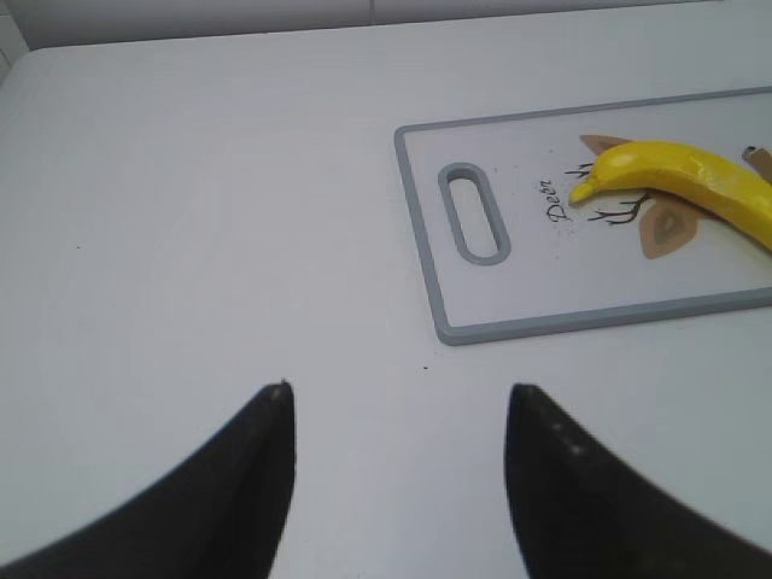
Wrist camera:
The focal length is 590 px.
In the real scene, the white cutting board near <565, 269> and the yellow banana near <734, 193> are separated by 131 millimetres, point to point.
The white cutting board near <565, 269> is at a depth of 418 millimetres.
